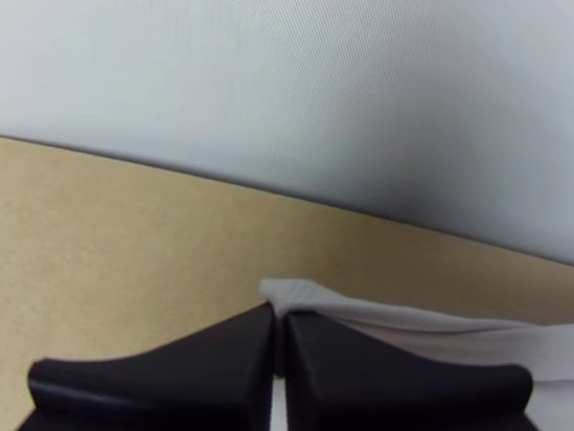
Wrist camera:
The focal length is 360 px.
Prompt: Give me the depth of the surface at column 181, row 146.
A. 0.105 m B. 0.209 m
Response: B. 0.209 m

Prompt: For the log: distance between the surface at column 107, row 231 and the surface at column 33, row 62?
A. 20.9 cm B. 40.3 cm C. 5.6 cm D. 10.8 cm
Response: D. 10.8 cm

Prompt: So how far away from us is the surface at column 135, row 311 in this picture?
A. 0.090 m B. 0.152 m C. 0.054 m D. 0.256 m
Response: B. 0.152 m

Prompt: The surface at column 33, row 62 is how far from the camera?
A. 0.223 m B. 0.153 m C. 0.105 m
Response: B. 0.153 m

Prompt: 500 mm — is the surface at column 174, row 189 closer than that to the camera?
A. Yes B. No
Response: A. Yes

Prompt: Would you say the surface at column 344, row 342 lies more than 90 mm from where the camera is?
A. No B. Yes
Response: A. No

